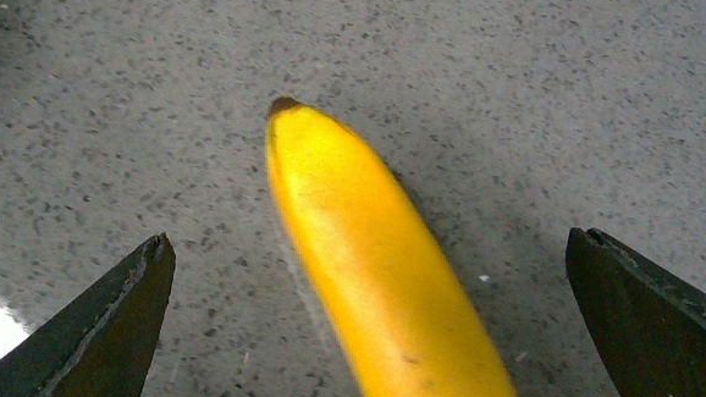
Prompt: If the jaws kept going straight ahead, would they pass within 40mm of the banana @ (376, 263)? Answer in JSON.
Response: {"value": true}

